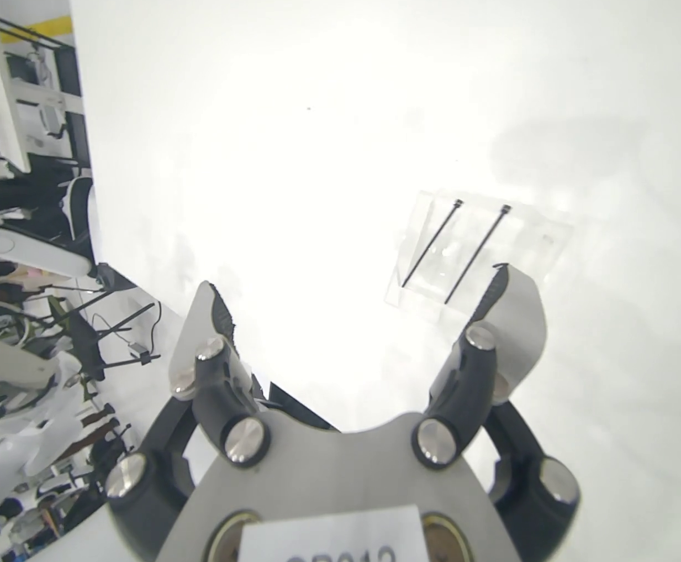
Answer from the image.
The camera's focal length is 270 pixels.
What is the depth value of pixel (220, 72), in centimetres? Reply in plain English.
The distance between the lens and pixel (220, 72) is 28.8 centimetres.
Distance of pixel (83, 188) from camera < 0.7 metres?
Nope.
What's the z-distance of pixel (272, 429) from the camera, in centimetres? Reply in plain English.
Pixel (272, 429) has a depth from the camera of 6.4 centimetres.
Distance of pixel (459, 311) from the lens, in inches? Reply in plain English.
The camera is separated from pixel (459, 311) by 8.4 inches.
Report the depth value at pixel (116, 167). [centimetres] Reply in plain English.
Relative to the camera, pixel (116, 167) sits at a depth of 47.6 centimetres.
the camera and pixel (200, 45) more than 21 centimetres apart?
Yep.
